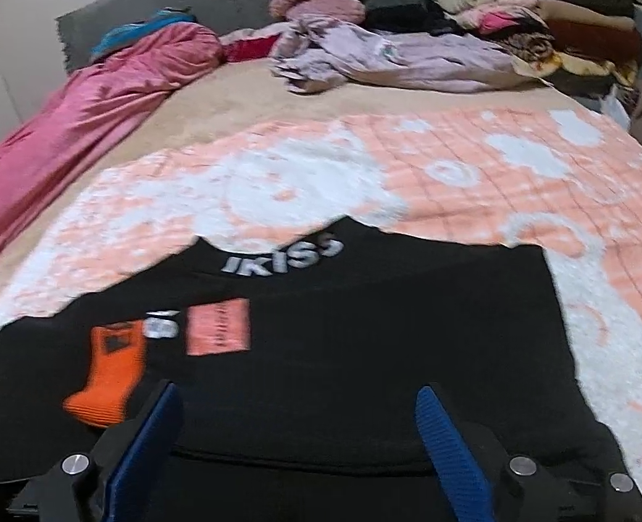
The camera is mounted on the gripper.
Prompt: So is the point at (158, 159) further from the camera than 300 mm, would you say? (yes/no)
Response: yes

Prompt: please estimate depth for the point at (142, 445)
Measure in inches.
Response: about 3 in

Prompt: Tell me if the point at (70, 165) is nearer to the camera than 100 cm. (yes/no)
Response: yes

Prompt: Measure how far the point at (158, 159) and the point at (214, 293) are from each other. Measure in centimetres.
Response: about 42 cm

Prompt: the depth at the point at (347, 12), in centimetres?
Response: about 135 cm

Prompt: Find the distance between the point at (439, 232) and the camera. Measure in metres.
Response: about 0.32 m

